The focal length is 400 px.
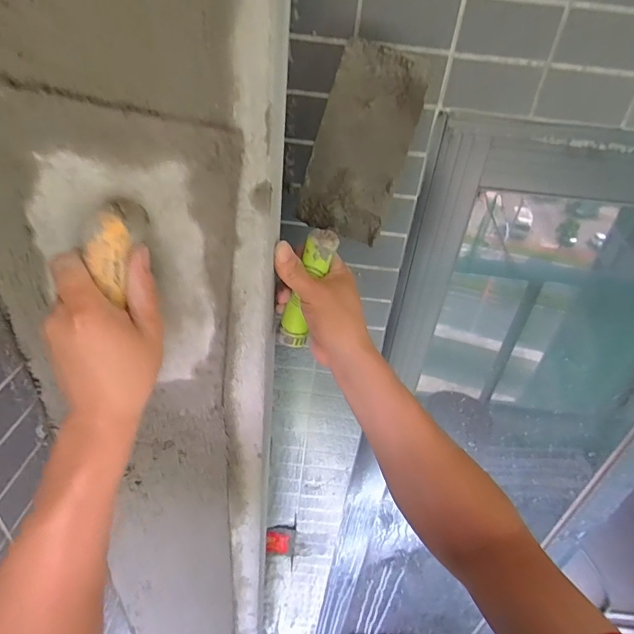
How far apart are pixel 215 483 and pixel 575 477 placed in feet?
2.686

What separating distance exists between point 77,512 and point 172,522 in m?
0.337

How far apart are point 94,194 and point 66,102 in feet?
0.203

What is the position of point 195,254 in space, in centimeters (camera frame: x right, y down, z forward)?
(-10.1, -5.2, 33.5)

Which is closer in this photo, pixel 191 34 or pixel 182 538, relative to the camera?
pixel 191 34

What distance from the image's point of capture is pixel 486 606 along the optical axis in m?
0.349

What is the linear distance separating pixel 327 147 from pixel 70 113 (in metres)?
0.231

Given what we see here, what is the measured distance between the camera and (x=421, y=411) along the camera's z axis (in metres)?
0.387

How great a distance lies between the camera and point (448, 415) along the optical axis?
81.6 cm

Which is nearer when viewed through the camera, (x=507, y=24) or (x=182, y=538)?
(x=507, y=24)

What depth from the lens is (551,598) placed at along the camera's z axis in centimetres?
33.3

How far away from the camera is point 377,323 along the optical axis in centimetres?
60.3

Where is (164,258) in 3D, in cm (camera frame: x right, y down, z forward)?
(-12.8, -4.9, 33.9)

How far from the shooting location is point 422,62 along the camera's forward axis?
36.2cm

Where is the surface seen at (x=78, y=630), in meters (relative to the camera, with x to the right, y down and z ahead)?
(-0.157, 0.206, 0.265)

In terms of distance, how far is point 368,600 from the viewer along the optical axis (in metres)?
1.287

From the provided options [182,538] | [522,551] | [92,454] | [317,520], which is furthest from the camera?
[317,520]

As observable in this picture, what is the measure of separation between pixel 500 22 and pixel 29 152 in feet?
1.432

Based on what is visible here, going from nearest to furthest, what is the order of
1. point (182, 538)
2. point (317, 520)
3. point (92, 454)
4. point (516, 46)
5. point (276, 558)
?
point (92, 454)
point (516, 46)
point (182, 538)
point (317, 520)
point (276, 558)

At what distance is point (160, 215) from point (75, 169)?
0.065 metres

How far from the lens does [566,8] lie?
1.252ft

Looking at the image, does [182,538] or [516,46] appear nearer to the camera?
[516,46]

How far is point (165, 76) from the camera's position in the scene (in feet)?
0.888
